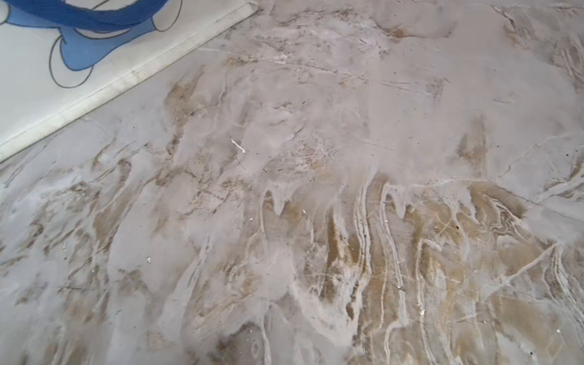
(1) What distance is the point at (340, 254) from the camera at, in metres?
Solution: approx. 0.250 m
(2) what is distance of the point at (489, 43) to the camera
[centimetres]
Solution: approx. 38.9 cm
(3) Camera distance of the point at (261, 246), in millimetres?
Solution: approx. 247 mm
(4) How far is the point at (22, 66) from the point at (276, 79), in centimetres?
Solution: approx. 19.6 cm
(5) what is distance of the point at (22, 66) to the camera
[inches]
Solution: approx. 9.6 in
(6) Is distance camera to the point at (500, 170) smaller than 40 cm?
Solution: yes
